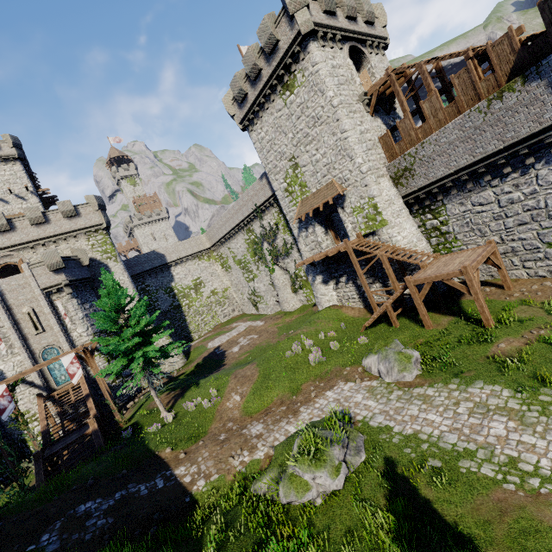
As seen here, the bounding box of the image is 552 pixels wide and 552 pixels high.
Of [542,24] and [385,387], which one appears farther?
[542,24]

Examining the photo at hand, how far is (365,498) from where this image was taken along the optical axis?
8289mm

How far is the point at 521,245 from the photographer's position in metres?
15.4

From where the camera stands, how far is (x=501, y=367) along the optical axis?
1066cm

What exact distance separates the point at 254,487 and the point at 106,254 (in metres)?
32.0

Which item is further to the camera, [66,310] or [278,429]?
[66,310]

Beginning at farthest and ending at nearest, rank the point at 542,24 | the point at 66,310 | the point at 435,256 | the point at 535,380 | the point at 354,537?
1. the point at 542,24
2. the point at 66,310
3. the point at 435,256
4. the point at 535,380
5. the point at 354,537

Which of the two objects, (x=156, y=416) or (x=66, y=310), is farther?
(x=66, y=310)

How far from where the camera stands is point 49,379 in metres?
25.8

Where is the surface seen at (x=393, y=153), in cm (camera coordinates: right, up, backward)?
(859, 891, -2014)

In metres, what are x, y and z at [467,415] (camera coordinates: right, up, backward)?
(6.60, -4.79, -9.49)

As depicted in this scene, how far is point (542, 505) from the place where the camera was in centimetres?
628

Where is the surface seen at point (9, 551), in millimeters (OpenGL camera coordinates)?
(-9324, -9626, -9641)

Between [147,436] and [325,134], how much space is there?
23.5m

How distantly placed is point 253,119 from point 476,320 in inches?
926

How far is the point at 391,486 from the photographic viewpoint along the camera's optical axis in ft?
27.1

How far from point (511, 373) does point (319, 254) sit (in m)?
14.8

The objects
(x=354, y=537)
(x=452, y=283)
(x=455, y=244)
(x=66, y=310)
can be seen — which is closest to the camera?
(x=354, y=537)

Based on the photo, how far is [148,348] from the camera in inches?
750

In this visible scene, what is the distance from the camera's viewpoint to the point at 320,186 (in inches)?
893

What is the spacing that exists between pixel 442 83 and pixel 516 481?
68.2 ft

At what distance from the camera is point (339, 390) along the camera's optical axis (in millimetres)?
14461

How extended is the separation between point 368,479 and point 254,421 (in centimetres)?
756
